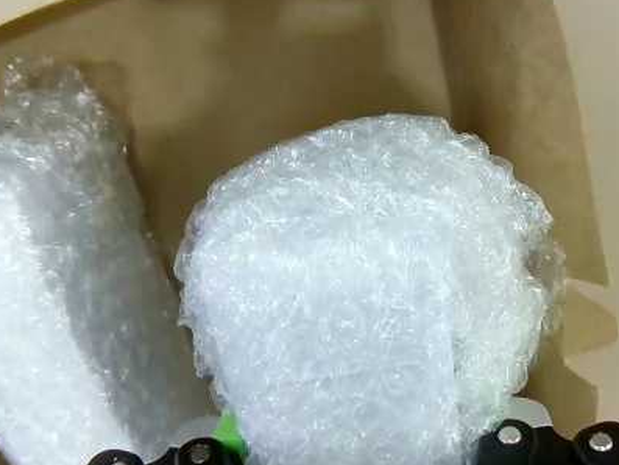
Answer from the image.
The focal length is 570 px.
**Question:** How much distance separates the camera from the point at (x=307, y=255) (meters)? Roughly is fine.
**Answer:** about 0.10 meters

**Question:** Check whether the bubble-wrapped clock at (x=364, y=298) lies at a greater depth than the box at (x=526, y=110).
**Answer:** no

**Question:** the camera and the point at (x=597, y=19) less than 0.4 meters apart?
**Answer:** yes

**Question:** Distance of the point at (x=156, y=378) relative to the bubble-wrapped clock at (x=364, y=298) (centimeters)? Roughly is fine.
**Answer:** about 9 centimeters

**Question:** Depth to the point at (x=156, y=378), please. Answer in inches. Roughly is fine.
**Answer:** about 6 inches

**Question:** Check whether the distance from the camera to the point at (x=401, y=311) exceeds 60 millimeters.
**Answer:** yes

